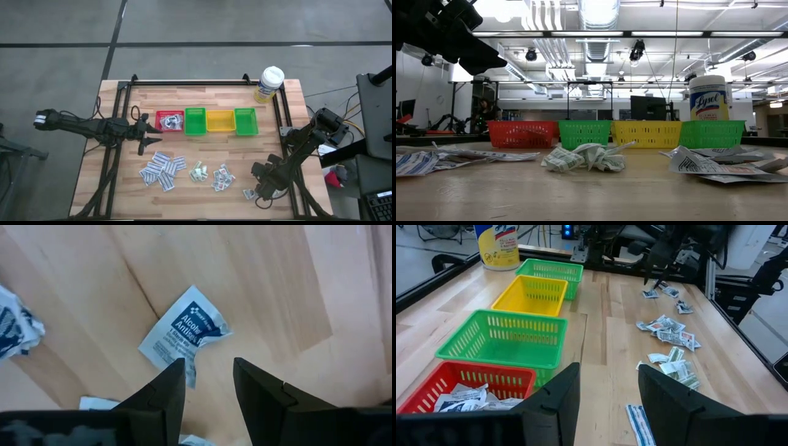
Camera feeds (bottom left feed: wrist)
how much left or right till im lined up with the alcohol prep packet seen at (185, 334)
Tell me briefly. Around 16 millimeters to the left.
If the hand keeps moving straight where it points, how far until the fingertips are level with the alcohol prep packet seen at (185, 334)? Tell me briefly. 13 millimeters.
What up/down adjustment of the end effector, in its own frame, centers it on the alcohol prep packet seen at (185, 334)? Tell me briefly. Jog 15 millimeters up.
